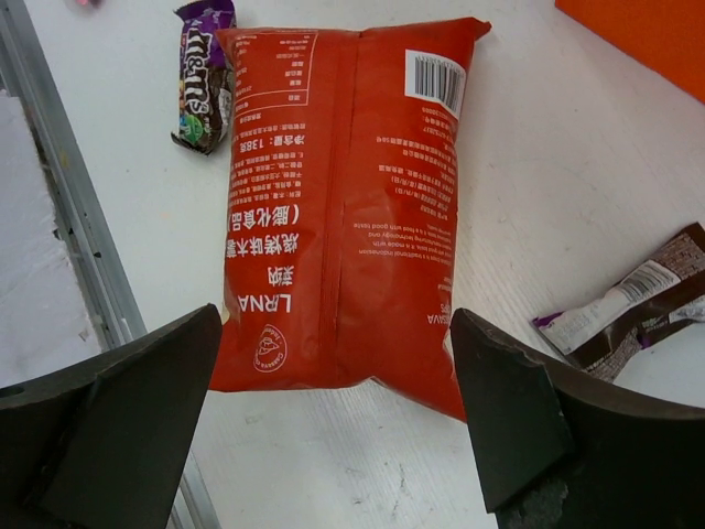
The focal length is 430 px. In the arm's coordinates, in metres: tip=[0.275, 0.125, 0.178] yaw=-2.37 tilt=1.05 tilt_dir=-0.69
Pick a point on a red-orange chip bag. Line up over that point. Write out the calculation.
Red-orange chip bag: at (343, 211)
Spot straight below the gripper: (369, 325)
Gap right in the image ≈ -0.013 m
Gap up in the image ≈ 0.060 m
Image right, in the arm's axes = (cos(yaw), sin(yaw)) = (cos(-2.37), sin(-2.37)) = (-0.717, -0.697)
Image up, in the arm's axes = (-sin(yaw), cos(yaw)) = (0.697, -0.717)
Move = gap right × image right + gap up × image up = -0.013 × (-0.717, -0.697) + 0.060 × (0.697, -0.717) = (0.051, -0.034) m
New position = tip + move = (0.275, 0.125) + (0.051, -0.034) = (0.326, 0.091) m
Distance to move = √(0.051² + (-0.034)²) = 0.061 m
Lined up already (within 0.02 m)? 0.061 ≥ 0.02, so no
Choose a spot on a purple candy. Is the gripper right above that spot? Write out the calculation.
Purple candy: at (204, 77)
Spot straight below the gripper: (369, 325)
Gap right in the image ≈ -0.140 m
Gap up in the image ≈ 0.195 m
Image right, in the arm's axes = (cos(yaw), sin(yaw)) = (cos(-2.37), sin(-2.37)) = (-0.717, -0.697)
Image up, in the arm's axes = (-sin(yaw), cos(yaw)) = (0.697, -0.717)
Move = gap right × image right + gap up × image up = -0.140 × (-0.717, -0.697) + 0.195 × (0.697, -0.717) = (0.236, -0.042) m
New position = tip + move = (0.275, 0.125) + (0.236, -0.042) = (0.511, 0.083) m
Distance to move = √(0.236² + (-0.042)²) = 0.240 m
Lined up (within 0.02 m)? 0.240 ≥ 0.02, so no
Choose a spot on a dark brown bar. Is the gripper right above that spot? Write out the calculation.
Dark brown bar: at (633, 310)
Spot straight below the gripper: (369, 325)
Gap right in the image ≈ 0.147 m
Gap up in the image ≈ 0.011 m
Image right, in the arm's axes = (cos(yaw), sin(yaw)) = (cos(-2.37), sin(-2.37)) = (-0.717, -0.697)
Image up, in the arm's axes = (-sin(yaw), cos(yaw)) = (0.697, -0.717)
Move = gap right × image right + gap up × image up = 0.147 × (-0.717, -0.697) + 0.011 × (0.697, -0.717) = (-0.098, -0.110) m
New position = tip + move = (0.275, 0.125) + (-0.098, -0.110) = (0.177, 0.015) m
Distance to move = √((-0.098)² + (-0.110)²) = 0.147 m
Lined up (within 0.02 m)? 0.147 ≥ 0.02, so no
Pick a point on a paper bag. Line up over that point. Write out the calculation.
Paper bag: at (650, 33)
Spot straight below the gripper: (369, 325)
Gap right in the image ≈ 0.171 m
Gap up in the image ≈ 0.184 m
Image right, in the arm's axes = (cos(yaw), sin(yaw)) = (cos(-2.37), sin(-2.37)) = (-0.717, -0.697)
Image up, in the arm's axes = (-sin(yaw), cos(yaw)) = (0.697, -0.717)
Move = gap right × image right + gap up × image up = 0.171 × (-0.717, -0.697) + 0.184 × (0.697, -0.717) = (0.006, -0.251) m
New position = tip + move = (0.275, 0.125) + (0.006, -0.251) = (0.281, -0.126) m
Distance to move = √(0.006² + (-0.251)²) = 0.251 m
Lined up already (within 0.02 m)? 0.251 ≥ 0.02, so no
